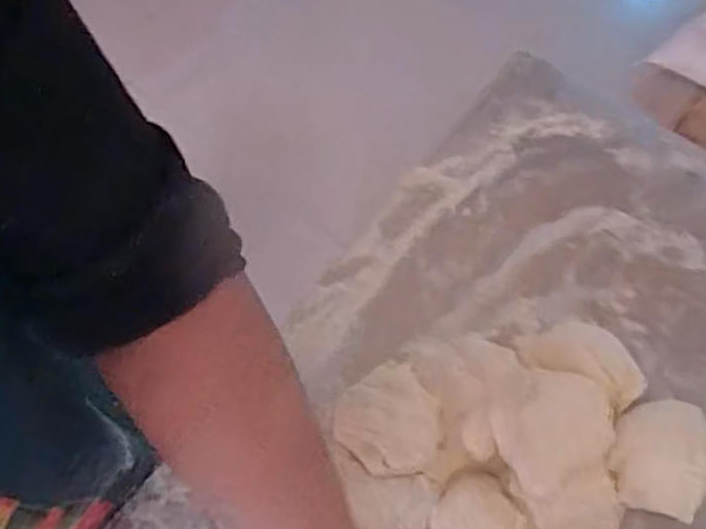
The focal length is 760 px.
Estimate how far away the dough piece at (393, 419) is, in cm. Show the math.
Endpoints: (388, 362), (387, 478)
True size ≈ 7.1 cm
Size in the image = √((388 - 387)² + (478 - 362)²) = 116 px
Depth = focal length × true size / size in the image = 760 × 7.1 / 116 = 46.5 cm
